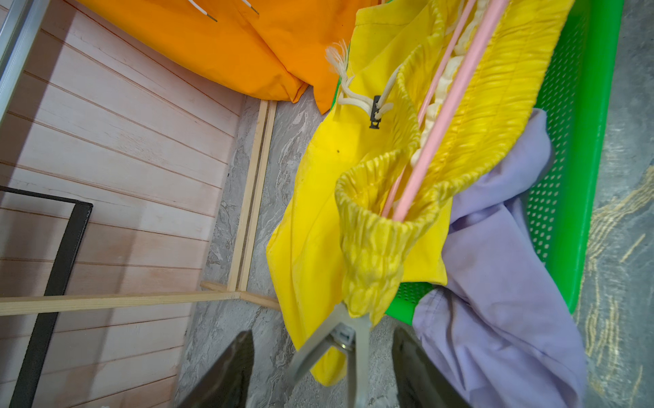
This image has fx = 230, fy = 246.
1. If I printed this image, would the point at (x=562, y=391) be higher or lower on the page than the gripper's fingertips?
Lower.
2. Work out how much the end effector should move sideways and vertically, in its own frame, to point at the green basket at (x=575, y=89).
Right: 22.1 centimeters; up: 8.5 centimeters.
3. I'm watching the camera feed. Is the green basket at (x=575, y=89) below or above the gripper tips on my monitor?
Above.
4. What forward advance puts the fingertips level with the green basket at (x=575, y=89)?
Approximately 15.9 centimeters.
